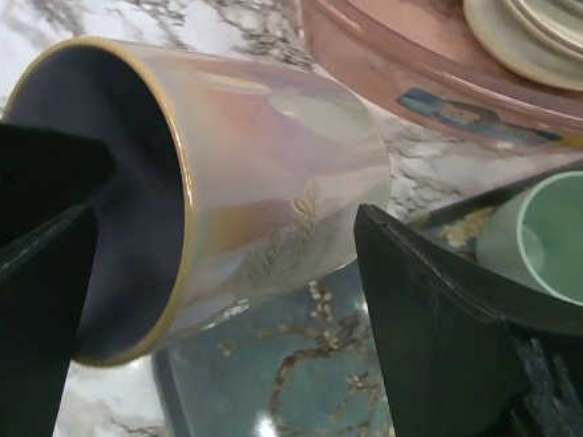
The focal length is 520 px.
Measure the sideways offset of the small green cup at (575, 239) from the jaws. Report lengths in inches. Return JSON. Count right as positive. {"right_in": 9}
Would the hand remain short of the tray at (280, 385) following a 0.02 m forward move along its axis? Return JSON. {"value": true}
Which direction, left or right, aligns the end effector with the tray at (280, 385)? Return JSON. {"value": "right"}
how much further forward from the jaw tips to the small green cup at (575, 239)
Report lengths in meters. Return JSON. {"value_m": 0.09}
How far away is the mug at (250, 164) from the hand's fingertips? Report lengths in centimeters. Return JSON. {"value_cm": 3}
